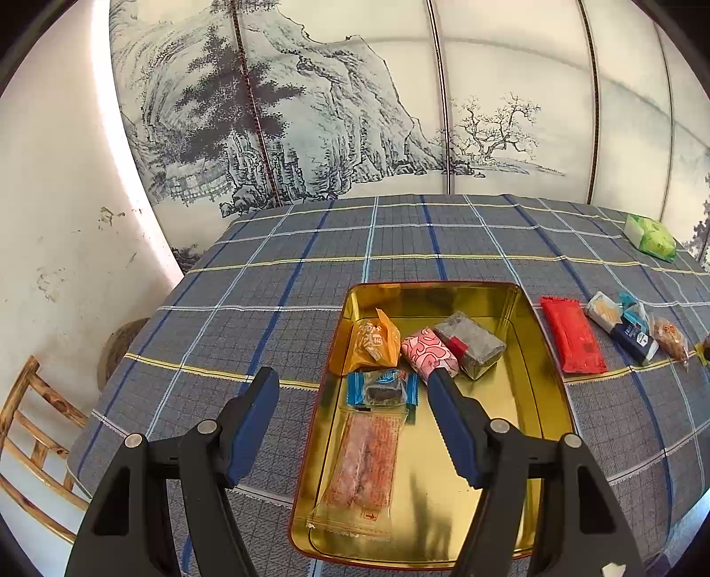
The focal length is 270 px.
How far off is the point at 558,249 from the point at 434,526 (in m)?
0.441

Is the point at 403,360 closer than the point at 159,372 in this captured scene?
Yes

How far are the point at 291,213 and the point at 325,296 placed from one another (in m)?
0.352

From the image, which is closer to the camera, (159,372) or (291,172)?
(159,372)

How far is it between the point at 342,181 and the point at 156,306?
33.24 inches

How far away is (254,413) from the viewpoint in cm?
8.1

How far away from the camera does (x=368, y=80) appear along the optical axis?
52.1cm

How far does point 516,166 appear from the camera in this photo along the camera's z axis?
605mm

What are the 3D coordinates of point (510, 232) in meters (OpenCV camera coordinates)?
(0.280, -0.124, 0.419)

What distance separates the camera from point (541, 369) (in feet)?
0.620

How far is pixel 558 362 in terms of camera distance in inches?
8.42

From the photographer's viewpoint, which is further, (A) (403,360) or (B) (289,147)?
(B) (289,147)

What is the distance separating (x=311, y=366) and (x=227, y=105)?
0.734 metres

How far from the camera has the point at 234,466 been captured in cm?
6.0

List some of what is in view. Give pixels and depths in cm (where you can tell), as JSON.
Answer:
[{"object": "long clear packet", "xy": [368, 462]}, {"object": "gold-lined tin", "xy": [524, 311], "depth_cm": 22.8}, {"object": "wooden chair", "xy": [31, 435]}, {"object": "grey block", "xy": [471, 344], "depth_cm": 22.1}, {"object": "blue-wrapped snack", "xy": [382, 391], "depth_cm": 20.4}, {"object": "orange packet", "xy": [373, 344], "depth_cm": 23.1}]

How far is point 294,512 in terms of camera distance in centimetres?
11.8

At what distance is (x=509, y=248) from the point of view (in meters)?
0.379

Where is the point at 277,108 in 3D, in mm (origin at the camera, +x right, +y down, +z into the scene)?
(-200, -509, 570)
